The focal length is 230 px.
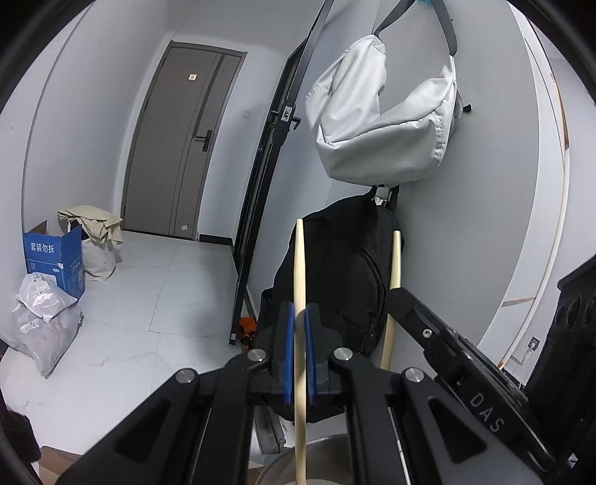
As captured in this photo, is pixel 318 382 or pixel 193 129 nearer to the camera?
pixel 318 382

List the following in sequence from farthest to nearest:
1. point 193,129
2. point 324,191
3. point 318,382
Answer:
1. point 193,129
2. point 324,191
3. point 318,382

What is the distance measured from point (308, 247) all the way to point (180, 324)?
0.777 m

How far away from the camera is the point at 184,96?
1456mm

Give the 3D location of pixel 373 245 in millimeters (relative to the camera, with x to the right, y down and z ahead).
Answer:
(119, -15, 343)

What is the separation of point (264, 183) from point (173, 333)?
69.5 cm

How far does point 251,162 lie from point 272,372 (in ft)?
6.771

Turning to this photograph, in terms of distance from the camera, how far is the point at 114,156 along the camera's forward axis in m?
1.265

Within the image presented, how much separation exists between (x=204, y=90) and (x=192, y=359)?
6.660ft

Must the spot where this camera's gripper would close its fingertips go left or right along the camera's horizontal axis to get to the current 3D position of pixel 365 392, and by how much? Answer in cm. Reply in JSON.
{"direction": "right", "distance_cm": 2.0}

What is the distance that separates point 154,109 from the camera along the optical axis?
54.30 inches

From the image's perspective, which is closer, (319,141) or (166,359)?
(319,141)

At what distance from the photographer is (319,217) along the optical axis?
16.32 inches

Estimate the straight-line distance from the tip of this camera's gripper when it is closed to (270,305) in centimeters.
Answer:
38.9

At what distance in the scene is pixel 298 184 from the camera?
80.5 cm

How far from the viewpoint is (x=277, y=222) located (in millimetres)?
927

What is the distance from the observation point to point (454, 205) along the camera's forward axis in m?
0.301

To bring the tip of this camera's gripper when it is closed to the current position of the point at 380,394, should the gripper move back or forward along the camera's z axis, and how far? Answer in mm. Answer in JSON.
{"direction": "back", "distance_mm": 77}

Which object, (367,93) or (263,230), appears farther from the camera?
(263,230)

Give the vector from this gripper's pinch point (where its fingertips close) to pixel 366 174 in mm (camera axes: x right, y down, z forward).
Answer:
(99, -149, 168)

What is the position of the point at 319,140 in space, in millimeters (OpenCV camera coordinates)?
(34, -169, 307)

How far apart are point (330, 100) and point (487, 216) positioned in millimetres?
298

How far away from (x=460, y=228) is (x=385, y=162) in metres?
0.160

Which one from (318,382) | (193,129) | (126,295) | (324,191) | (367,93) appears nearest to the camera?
(318,382)

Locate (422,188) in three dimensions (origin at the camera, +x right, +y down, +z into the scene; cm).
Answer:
(22.9, -12.1, 36.1)

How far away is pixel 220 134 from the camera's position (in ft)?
5.649

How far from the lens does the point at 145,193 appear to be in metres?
1.616
